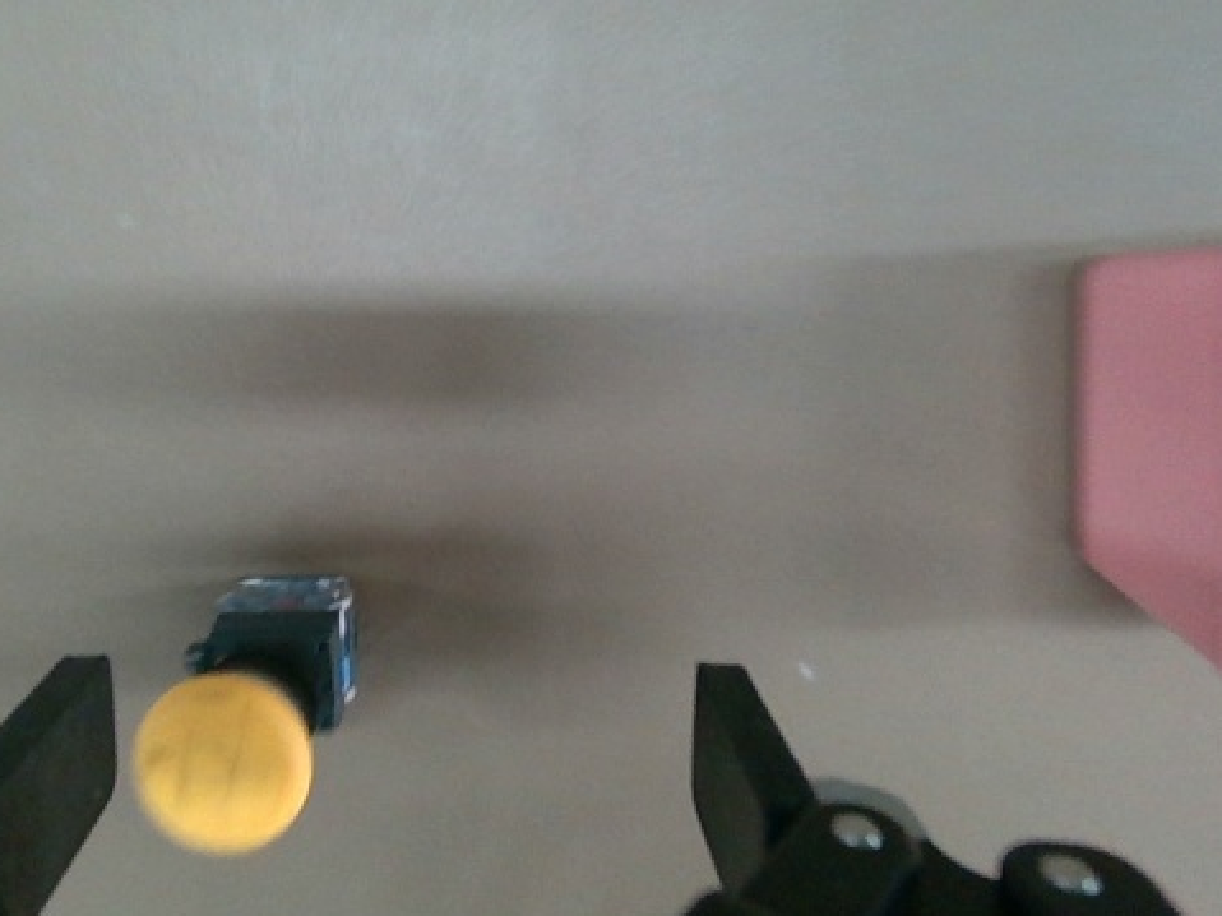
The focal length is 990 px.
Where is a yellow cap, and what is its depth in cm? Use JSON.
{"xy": [225, 748], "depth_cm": 20.7}
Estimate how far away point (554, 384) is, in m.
0.282
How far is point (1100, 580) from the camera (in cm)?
29.6
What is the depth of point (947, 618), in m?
0.296
